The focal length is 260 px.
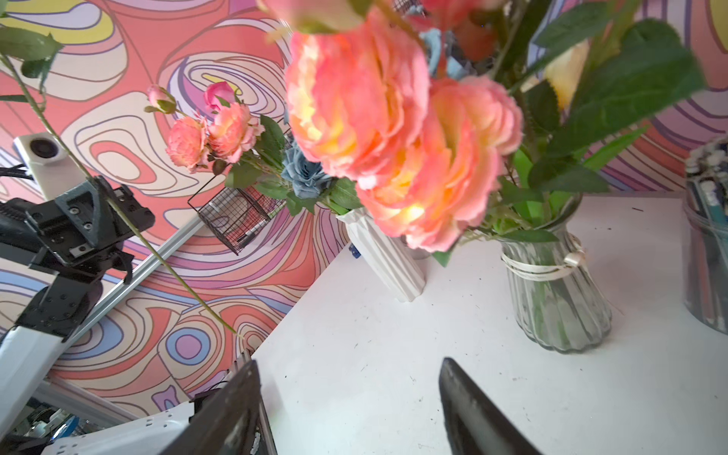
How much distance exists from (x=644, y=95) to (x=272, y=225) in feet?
2.658

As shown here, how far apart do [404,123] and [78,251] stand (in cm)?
41.9

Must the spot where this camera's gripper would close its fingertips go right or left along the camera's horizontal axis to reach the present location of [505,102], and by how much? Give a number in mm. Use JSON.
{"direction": "right", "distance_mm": 59}

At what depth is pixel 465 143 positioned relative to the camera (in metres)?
0.095

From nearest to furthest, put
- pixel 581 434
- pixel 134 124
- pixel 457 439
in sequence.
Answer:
pixel 457 439, pixel 581 434, pixel 134 124

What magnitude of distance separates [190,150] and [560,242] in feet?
1.470

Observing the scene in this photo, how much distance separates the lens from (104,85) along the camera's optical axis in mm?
579

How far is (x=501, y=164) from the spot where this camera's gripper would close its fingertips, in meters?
0.095

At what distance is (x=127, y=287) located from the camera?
623 millimetres

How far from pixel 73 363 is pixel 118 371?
0.090 meters

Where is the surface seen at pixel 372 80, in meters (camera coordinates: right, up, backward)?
(0.007, 0.048, -0.089)

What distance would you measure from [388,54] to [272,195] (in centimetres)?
34.0

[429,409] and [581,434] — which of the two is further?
[429,409]

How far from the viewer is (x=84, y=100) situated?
0.566 meters

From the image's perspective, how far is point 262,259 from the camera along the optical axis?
809 millimetres

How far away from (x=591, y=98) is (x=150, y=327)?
2.982ft

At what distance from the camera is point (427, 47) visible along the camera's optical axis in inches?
3.76

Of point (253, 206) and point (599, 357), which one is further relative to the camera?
point (253, 206)

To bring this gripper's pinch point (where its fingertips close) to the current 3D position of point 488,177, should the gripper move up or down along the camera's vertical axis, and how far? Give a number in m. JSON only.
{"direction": "up", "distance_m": 0.069}

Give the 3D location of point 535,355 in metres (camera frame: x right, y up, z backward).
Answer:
(0.259, -0.168, -0.356)

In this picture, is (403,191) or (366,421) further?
(366,421)

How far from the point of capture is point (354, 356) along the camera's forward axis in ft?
1.775

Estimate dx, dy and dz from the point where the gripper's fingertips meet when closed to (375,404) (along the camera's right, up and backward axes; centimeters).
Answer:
(4.1, -23.7, -34.8)

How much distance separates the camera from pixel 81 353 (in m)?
0.615

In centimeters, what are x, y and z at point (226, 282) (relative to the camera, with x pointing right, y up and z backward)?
(-37.4, -15.4, -76.4)

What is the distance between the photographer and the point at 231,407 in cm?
7.3

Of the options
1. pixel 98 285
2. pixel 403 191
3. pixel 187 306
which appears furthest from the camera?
pixel 187 306
